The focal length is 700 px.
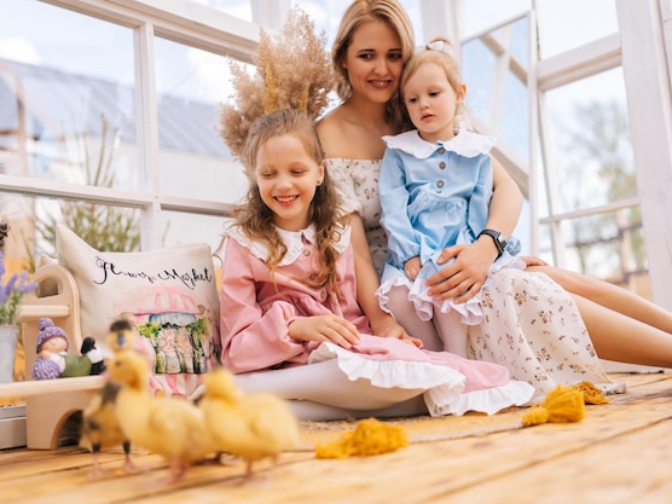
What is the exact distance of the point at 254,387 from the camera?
1.57m

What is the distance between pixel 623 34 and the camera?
2.37m

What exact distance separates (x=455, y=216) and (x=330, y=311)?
1.55 feet

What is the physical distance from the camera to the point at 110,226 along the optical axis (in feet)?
6.61

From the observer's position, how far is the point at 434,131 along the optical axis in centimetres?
203

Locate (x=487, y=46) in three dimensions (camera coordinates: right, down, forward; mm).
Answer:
(613, -831, 2819)

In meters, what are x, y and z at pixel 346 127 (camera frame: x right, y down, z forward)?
(0.03, -0.38, 2.16)

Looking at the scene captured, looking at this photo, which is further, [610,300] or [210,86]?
[210,86]

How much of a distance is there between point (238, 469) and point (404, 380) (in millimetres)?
505

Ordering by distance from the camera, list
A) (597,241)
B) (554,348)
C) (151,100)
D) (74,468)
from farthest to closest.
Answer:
1. (597,241)
2. (151,100)
3. (554,348)
4. (74,468)

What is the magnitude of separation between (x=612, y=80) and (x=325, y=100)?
41.9 inches

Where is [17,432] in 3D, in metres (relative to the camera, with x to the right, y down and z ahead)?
(-0.74, 0.42, 1.63)

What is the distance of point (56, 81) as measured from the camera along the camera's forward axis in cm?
197

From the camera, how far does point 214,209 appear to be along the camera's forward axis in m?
2.19

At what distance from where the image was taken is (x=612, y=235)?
98.7 inches

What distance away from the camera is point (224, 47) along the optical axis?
7.57 feet

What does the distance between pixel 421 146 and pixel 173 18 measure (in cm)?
85

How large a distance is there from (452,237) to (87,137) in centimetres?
110

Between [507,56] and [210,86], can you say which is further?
[507,56]

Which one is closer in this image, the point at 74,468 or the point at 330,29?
the point at 74,468

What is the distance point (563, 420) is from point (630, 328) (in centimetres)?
48

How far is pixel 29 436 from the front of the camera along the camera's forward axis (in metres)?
1.58

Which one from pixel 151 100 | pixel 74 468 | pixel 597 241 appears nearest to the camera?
pixel 74 468
